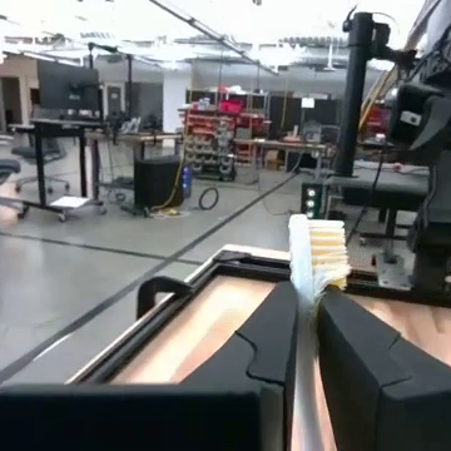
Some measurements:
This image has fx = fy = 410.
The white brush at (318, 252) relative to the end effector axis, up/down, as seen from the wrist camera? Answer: Around 1.0 cm up, I think.
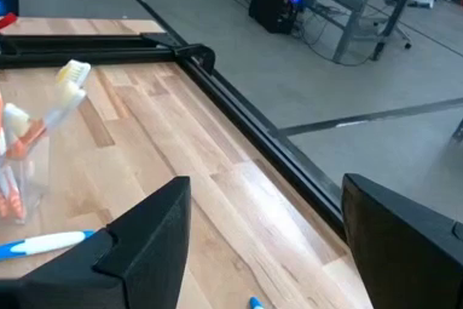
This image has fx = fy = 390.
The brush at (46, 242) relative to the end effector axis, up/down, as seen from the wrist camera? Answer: Around 16.3 cm down, I think.
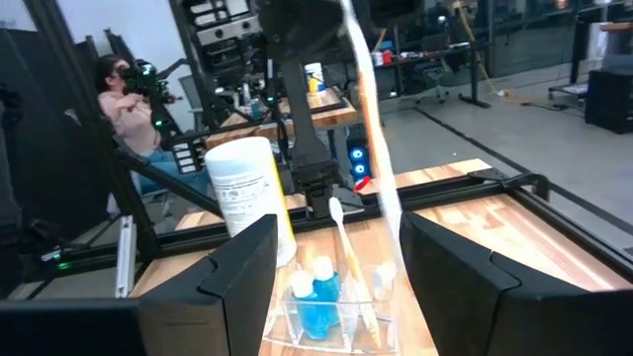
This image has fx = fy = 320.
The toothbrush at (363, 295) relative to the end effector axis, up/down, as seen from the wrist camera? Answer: Around 21.4 cm down, I think.
